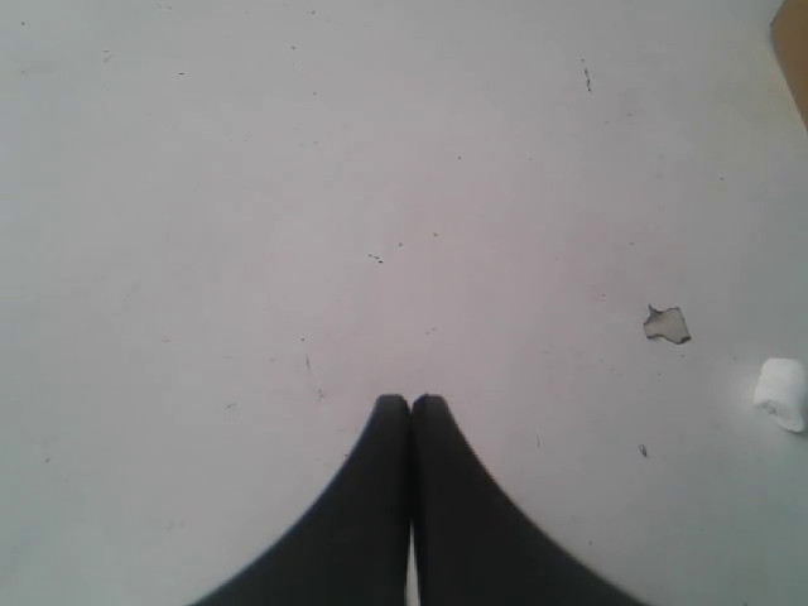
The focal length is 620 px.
**Where, left or right, would the marshmallow be in a left-right mirrored copy of the picture?**
Left

**To tow the marshmallow closer to the centre of the photo, which side of it should the rope be tied to, left or right?**
Left

